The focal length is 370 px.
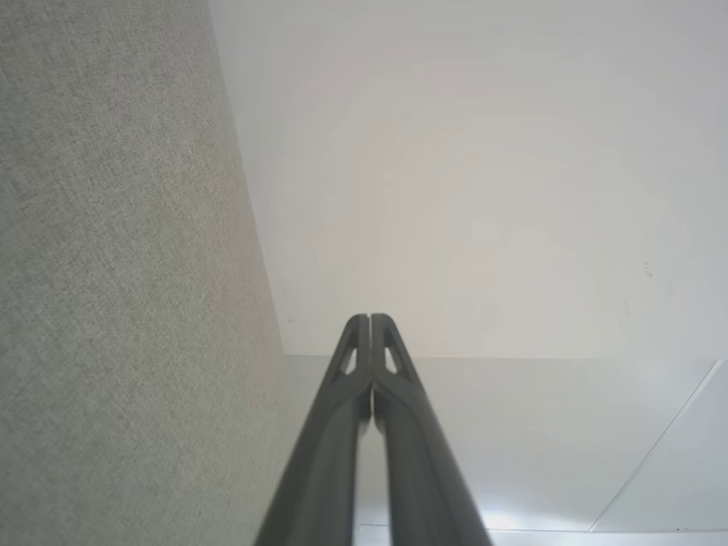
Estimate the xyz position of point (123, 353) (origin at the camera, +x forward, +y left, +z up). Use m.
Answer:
(0.185, 0.119, -0.040)

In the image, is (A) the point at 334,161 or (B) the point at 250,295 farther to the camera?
(A) the point at 334,161

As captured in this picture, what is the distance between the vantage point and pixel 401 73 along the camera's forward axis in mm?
458

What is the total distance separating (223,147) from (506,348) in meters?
0.60

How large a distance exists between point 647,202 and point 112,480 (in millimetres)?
636

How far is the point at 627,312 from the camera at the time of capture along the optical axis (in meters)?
0.61

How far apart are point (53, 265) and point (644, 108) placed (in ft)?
1.88

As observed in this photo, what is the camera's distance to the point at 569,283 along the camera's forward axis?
1.933 ft

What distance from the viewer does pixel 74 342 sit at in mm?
157

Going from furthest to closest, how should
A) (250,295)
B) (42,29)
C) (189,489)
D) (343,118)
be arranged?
(343,118), (250,295), (189,489), (42,29)

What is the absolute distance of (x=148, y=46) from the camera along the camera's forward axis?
0.659 feet

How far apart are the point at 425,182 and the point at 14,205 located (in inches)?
18.49

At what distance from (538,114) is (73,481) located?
0.54m

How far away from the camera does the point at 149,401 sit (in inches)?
8.09

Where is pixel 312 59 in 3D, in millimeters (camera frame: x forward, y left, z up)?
(462, 66, 275)

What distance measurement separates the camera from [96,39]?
163 mm

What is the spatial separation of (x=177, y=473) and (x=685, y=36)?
624 mm

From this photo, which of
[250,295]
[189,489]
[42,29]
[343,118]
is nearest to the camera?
[42,29]

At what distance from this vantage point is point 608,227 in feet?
1.71

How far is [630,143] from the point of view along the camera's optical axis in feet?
1.47

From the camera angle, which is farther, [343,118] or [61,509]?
[343,118]

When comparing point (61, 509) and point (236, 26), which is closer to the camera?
point (61, 509)

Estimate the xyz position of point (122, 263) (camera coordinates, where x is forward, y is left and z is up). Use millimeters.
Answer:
(183, 119, 5)
